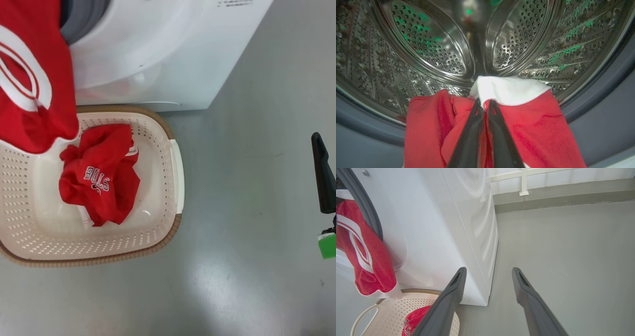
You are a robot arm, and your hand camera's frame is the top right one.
Can you tell how far the spot at pixel (374, 153) is from the camera?
1. 23.8 inches
2. 14.2 inches
3. 8.4 inches
4. 5.0 inches

4

Who's farther from the camera here, the spot at pixel (379, 115) or the spot at pixel (605, 155)?
1. the spot at pixel (379, 115)
2. the spot at pixel (605, 155)

1

Let me know the depth of the spot at pixel (594, 148).
1. 4.6 inches
2. 16.3 inches
3. 8.6 inches
4. 2.4 inches

1

Range to the spot at pixel (363, 158)?
1. 2.7 inches
2. 1.6 inches
3. 7.6 inches
4. 4.6 inches

4

Length of the straight line joining the spot at pixel (374, 153) and the spot at pixel (594, 148)?
1. 9.9 inches
2. 18.8 inches

1

